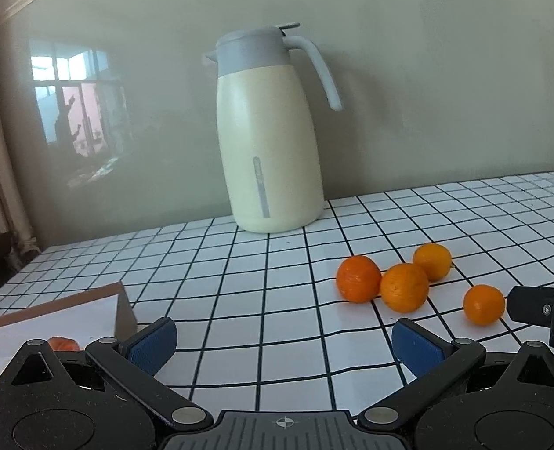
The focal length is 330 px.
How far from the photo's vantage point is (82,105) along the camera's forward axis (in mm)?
513

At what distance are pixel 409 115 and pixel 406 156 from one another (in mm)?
73

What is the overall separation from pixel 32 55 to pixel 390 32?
69.8cm

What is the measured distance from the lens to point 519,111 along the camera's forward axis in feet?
1.61

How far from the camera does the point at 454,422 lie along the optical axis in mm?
51

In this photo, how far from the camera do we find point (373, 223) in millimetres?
416

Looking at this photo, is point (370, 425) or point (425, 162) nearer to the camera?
point (370, 425)

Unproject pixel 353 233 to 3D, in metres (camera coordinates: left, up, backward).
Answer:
(-0.094, -0.010, -0.400)

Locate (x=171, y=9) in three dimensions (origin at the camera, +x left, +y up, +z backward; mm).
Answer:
(183, 374, -459)

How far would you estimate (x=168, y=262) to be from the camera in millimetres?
411

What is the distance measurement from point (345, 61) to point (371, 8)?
0.379ft

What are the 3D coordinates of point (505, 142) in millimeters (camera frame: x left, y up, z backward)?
(-445, 168, -514)

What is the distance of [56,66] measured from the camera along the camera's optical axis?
483 millimetres

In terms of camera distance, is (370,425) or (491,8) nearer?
(370,425)

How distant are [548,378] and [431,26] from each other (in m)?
0.59

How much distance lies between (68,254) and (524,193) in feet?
2.58

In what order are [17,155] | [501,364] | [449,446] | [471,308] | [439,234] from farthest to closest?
[17,155]
[439,234]
[471,308]
[501,364]
[449,446]

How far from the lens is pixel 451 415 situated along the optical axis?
5.3 centimetres

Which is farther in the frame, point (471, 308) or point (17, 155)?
point (17, 155)

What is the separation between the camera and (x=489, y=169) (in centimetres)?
53.4

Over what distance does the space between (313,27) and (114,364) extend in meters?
0.55

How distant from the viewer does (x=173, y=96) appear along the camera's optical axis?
1.679ft

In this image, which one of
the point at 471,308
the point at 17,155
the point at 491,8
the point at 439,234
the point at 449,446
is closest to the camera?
the point at 449,446
